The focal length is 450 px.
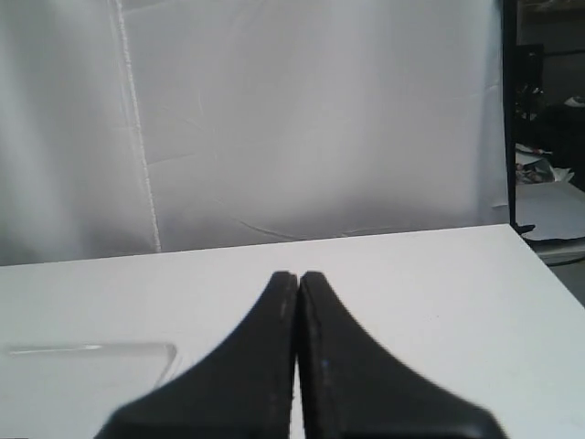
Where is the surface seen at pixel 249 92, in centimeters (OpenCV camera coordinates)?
(-7.0, -18.1, 75.8)

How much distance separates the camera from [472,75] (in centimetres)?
71.4

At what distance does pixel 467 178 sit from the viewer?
771mm

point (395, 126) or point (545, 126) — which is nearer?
point (395, 126)

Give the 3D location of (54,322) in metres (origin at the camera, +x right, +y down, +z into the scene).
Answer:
(-0.323, 0.166, 0.620)

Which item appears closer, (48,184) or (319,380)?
(319,380)

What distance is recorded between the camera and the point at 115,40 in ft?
2.408

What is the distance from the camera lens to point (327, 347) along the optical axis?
7.8 centimetres

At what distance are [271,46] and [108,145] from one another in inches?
13.13

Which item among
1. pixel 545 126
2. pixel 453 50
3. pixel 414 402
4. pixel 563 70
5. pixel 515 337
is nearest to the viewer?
pixel 414 402

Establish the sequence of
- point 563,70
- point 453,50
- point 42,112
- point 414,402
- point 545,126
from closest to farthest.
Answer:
point 414,402, point 453,50, point 42,112, point 545,126, point 563,70

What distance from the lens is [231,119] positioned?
776mm

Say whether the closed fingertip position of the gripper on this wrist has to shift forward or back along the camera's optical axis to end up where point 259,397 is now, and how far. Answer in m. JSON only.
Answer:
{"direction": "back", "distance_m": 0.060}

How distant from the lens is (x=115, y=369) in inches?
20.13

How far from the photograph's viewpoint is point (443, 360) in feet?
1.488

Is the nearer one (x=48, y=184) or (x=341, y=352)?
(x=341, y=352)

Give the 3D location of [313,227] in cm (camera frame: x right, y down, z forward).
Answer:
(4.1, 4.9, 83.2)

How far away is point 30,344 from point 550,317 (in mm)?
620

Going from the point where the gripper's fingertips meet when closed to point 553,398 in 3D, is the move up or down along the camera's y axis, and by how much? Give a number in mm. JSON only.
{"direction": "down", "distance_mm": 137}

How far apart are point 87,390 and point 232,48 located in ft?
1.733

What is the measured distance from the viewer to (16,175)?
81.1 centimetres

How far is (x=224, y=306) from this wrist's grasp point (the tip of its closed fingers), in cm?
50.0

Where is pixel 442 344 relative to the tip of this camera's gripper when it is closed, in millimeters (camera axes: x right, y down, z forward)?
(157, 117, 356)

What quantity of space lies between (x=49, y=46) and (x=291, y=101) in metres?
0.398

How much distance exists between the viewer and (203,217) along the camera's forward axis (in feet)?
2.765

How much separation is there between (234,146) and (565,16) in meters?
2.474

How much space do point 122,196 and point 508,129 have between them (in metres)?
0.675
